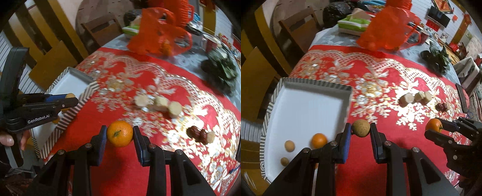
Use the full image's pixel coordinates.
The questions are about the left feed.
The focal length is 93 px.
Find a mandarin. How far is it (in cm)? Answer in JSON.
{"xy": [120, 133], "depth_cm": 10.1}
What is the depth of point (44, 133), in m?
0.250
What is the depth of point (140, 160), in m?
0.065
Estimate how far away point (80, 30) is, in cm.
60.9
